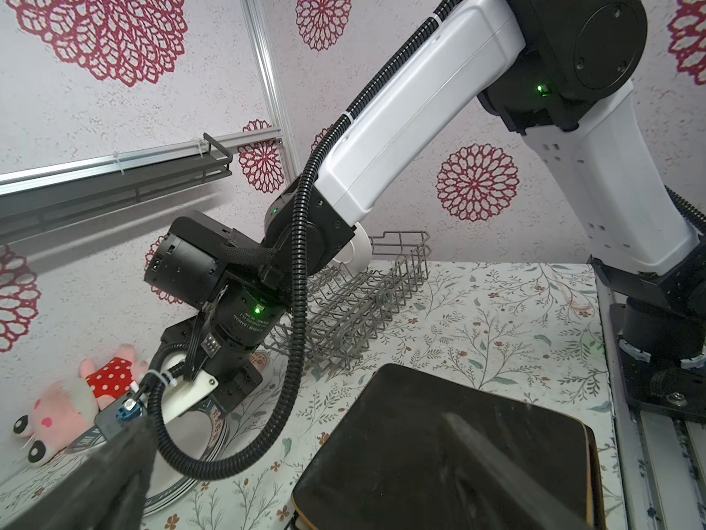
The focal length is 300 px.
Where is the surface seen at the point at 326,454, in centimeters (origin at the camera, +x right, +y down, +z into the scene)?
(-3.1, 18.8, 31.5)

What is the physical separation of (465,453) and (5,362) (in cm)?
71.3

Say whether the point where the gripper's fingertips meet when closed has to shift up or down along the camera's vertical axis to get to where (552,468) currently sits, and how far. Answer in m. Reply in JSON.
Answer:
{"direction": "down", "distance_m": 0.108}

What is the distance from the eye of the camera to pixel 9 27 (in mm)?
399

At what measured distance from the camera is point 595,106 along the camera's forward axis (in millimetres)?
280

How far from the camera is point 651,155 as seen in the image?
0.316 meters

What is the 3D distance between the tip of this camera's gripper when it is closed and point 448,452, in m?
0.046

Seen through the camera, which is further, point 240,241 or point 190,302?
point 240,241

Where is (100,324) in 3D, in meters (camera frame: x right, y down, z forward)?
(-0.523, 0.117, 0.533)

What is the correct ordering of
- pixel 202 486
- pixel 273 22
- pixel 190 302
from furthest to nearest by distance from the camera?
pixel 273 22
pixel 202 486
pixel 190 302

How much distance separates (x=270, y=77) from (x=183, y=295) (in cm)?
85.2

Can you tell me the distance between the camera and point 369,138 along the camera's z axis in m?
0.241

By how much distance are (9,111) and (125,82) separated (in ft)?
0.708

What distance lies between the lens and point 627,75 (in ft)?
0.845

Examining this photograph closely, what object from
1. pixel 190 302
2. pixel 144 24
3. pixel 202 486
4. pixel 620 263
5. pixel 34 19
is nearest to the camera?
pixel 190 302

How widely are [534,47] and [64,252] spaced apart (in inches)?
28.79

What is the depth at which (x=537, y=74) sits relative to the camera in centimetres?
26.4

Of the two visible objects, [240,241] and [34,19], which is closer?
[240,241]

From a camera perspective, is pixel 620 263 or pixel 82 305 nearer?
pixel 620 263

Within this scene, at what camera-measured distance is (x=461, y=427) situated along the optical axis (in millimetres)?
91

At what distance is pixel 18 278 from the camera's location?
42.3 centimetres

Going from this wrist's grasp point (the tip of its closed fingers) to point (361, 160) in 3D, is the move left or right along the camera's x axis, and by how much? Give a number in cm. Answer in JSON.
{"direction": "right", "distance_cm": 2.3}

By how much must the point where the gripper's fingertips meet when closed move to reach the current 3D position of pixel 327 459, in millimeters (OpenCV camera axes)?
(-11, 140, 219)

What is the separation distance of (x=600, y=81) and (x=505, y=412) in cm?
28.2

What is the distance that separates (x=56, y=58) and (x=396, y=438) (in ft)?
2.624

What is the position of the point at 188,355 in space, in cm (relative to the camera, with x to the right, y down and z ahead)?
(-15.5, 8.0, 25.6)

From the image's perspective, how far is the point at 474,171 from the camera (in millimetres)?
753
